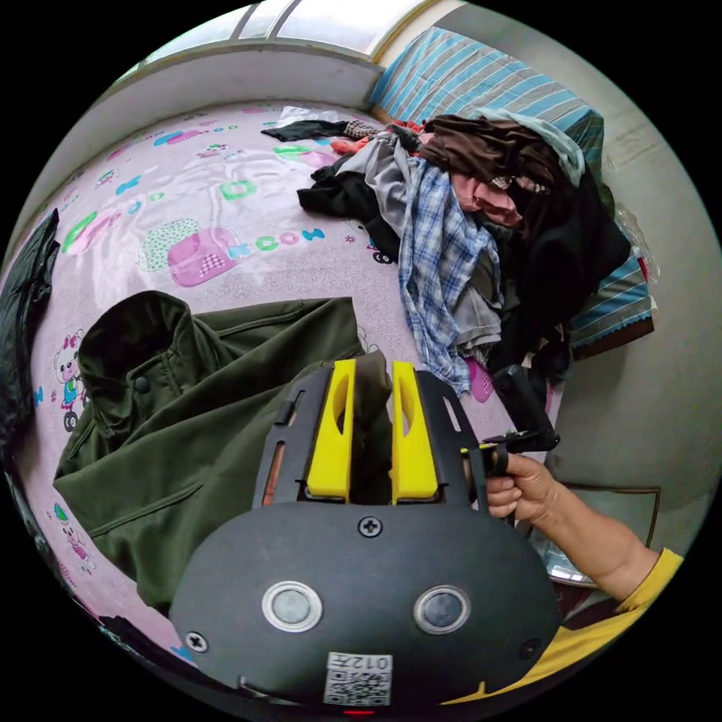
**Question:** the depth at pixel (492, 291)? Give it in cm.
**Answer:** The depth is 42.4 centimetres.

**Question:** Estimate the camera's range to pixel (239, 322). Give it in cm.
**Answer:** 26.3 centimetres.

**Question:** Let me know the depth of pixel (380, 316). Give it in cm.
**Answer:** Maybe 38.2 centimetres.

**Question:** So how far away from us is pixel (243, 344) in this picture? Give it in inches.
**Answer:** Its depth is about 10.1 inches.

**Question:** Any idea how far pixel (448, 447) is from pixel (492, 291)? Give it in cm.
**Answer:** It comes to 49.1 centimetres.

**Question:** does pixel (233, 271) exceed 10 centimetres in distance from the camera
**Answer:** yes

